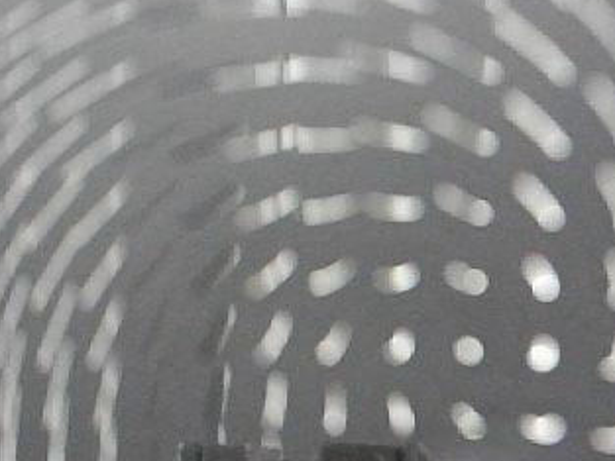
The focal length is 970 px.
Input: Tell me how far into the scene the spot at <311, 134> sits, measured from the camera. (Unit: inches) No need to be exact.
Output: 8 in
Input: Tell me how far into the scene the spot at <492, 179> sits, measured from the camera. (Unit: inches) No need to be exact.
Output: 8 in
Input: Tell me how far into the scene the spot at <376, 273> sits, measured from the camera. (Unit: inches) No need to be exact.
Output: 8 in
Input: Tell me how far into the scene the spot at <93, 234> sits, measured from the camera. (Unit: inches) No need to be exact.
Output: 9 in
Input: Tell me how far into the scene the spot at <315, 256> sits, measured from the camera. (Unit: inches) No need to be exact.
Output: 8 in
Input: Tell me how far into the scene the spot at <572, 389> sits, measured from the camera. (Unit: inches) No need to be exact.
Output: 8 in
